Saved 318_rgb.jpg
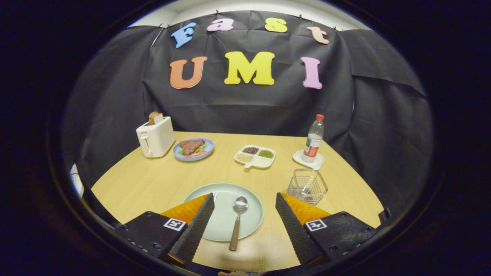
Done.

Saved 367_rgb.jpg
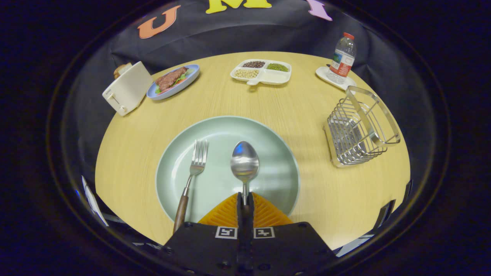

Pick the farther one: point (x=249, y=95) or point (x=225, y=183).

point (x=249, y=95)

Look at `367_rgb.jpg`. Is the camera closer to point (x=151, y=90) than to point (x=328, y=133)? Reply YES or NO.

NO

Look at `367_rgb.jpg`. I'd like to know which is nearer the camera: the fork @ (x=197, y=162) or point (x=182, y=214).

point (x=182, y=214)

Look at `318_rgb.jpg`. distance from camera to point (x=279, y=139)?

about 743 mm

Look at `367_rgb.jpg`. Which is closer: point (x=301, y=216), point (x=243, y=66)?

point (x=301, y=216)

